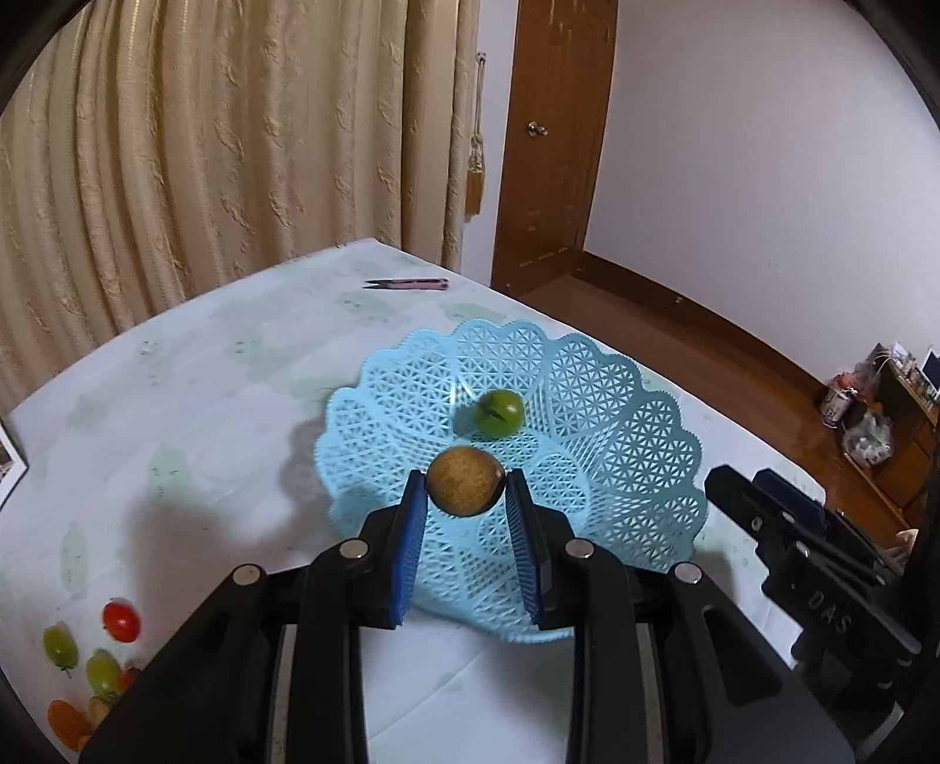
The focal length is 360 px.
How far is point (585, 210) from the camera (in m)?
2.127
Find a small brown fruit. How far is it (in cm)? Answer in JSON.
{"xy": [465, 481], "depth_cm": 11.3}
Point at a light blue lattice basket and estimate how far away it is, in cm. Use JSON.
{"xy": [605, 452], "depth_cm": 23.1}
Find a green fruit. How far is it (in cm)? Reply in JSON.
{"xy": [500, 409], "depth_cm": 23.3}
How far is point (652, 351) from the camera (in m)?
1.830
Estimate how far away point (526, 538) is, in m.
0.082
